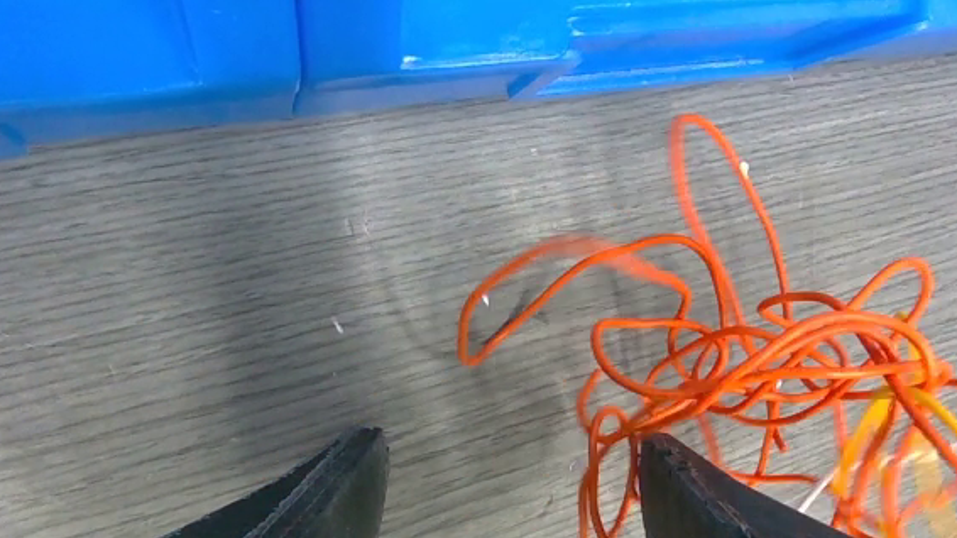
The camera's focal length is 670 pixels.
I need to line up with the three-compartment blue bin at <100, 44>. How far sideways? Answer in a sentence.

Seen from the wrist camera, the three-compartment blue bin at <100, 44> is offset from the fingertips by 45 mm left.

Checking: how far is the three-compartment blue bin at <100, 44> from my camera right now? Answer in a sentence.

The camera's distance to the three-compartment blue bin at <100, 44> comes out to 75 mm.

